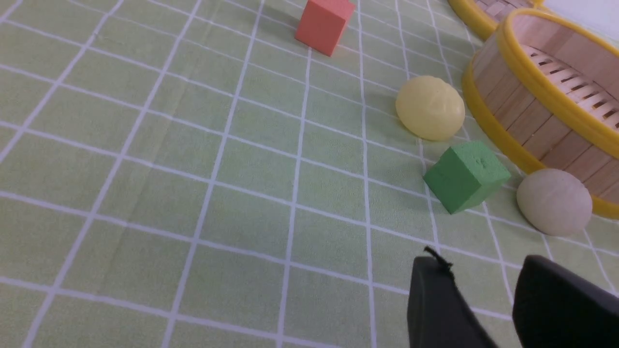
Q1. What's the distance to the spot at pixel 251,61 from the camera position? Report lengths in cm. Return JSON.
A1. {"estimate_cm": 33}

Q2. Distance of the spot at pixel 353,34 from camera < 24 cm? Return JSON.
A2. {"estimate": false}

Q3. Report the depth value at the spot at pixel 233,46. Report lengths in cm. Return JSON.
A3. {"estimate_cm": 33}

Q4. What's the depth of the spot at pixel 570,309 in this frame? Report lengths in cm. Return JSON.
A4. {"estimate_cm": 9}

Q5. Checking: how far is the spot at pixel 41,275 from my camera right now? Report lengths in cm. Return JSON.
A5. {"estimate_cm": 18}

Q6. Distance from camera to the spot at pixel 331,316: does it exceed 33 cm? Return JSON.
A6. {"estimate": false}

